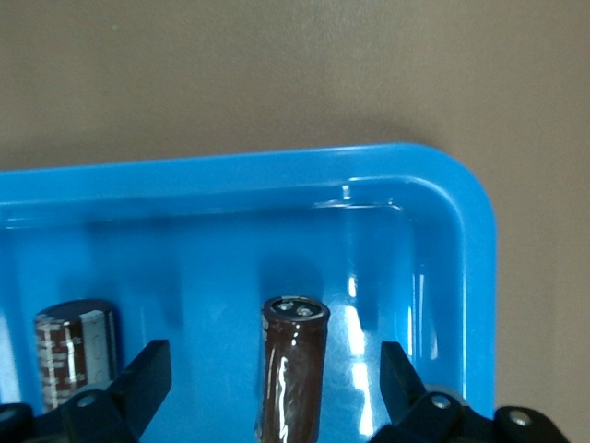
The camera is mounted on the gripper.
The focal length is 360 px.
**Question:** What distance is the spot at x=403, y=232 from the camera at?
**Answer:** 16.3 cm

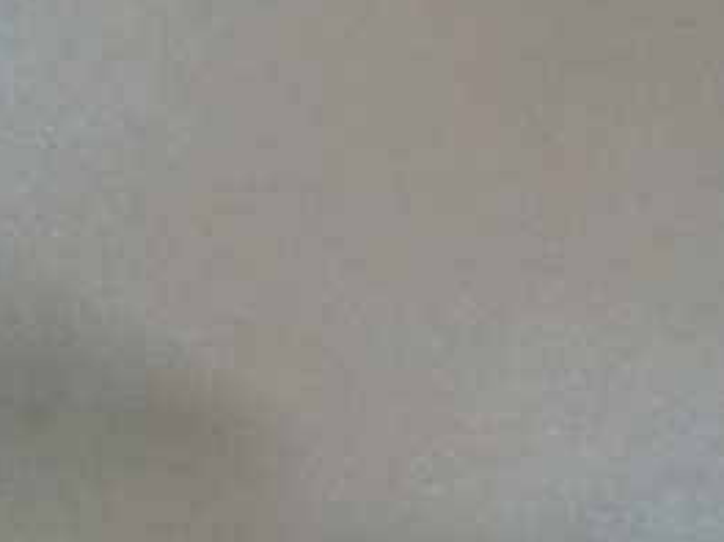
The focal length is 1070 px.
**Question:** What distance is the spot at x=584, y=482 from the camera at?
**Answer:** 26.8 cm

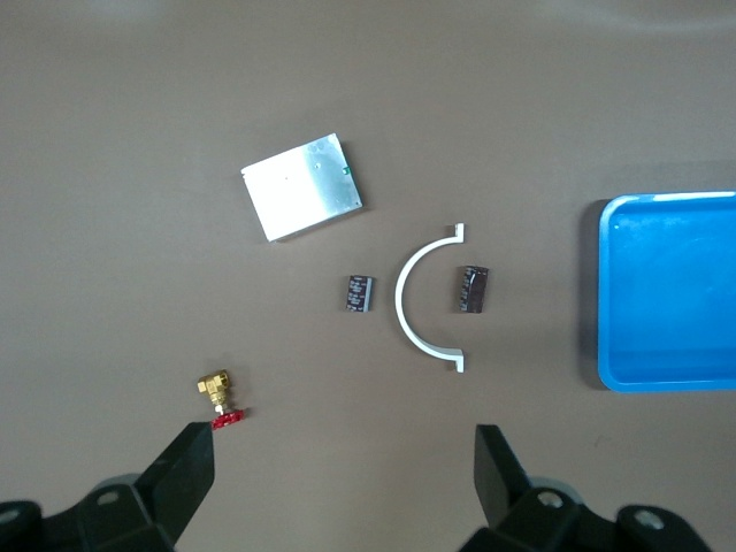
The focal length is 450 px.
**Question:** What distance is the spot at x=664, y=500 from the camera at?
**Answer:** 64.1 cm

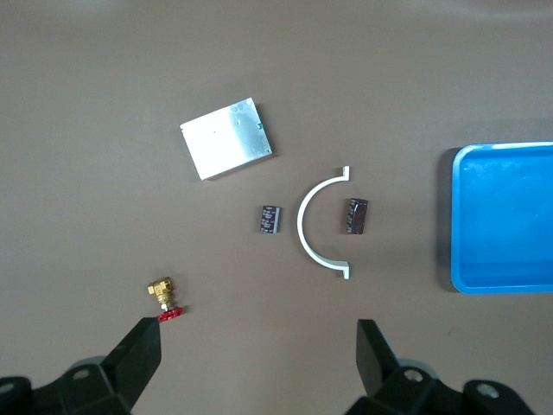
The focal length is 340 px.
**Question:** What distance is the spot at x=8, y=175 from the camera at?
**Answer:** 61.5 cm

